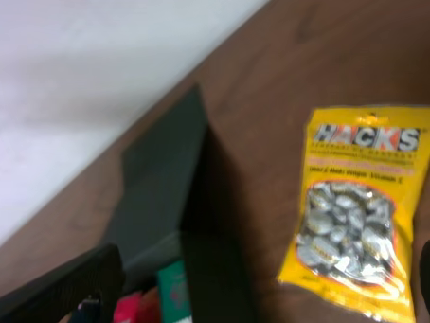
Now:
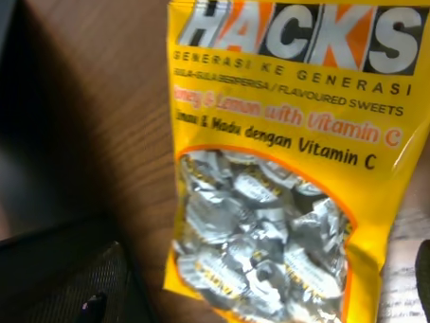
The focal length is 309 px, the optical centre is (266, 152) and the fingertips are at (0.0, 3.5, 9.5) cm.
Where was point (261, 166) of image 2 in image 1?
[352, 188]
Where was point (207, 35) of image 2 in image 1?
[327, 137]
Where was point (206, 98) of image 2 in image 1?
[327, 161]
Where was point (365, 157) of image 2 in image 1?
[398, 179]
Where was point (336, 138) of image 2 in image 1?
[386, 172]
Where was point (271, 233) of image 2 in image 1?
[354, 223]
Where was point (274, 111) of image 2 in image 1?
[359, 164]
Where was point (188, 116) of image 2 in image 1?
[317, 168]
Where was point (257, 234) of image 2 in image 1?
[346, 224]
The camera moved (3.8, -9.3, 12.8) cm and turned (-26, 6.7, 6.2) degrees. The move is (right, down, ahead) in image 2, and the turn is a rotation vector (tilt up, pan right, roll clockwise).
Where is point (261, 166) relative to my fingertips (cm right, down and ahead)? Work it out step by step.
Same point in image 1: (352, 188)
Lens distortion: small
Without the rotation = (352, 188) rotated by (26, -6.7, -6.2) degrees = (313, 36)
Parallax in y = 36 − 166 = -130 px
Pixels from centre = 36 − 152 = -116 px
Depth = (focal length × move down − pixels from centre × move ahead) / parallax = (309 × (-9.3) − (-116) × 12.8) / (-130) = (-2873.7 − (-1484.8)) / (-130) = -1388.9 / (-130) = 10.7 cm
Right of the camera = (x − centre x) × depth / focal length = (261 − 266) × 10.7 / 309 = -0.2 cm
Down from the camera = (y − centre y) × depth / focal length = (166 − 152) × 10.7 / 309 = 0.5 cm
From the fingertips = (right, down, depth) − fingertips = (-0.2, 0.5, 10.7) − (0.0, 3.5, 9.5) = (-0.2, -3.0, 1.2) cm
Would the fingertips close on that exact spot? no
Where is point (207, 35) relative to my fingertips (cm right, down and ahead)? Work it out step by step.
Same point in image 1: (327, 137)
Lens distortion: small
Without the rotation = (327, 137) rotated by (26, -6.7, -6.2) degrees = (285, -22)
Parallax in x = 285 − 207 = 78 px
Pixels from centre = 285 − 266 = 19 px
Depth = (focal length × move right − pixels from centre × move ahead) / parallax = (309 × 3.8 − 19 × 12.8) / 78 = (1174.2 − 243.2) / 78 = 931 / 78 = 11.9 cm
Right of the camera = (x − centre x) × depth / focal length = (207 − 266) × 11.9 / 309 = -2.3 cm
Down from the camera = (y − centre y) × depth / focal length = (35 − 152) × 11.9 / 309 = -4.5 cm
From the fingertips = (right, down, depth) − fingertips = (-2.3, -4.5, 11.9) − (0.0, 3.5, 9.5) = (-2.3, -8.0, 2.4) cm
Would the fingertips close on that exact spot? no
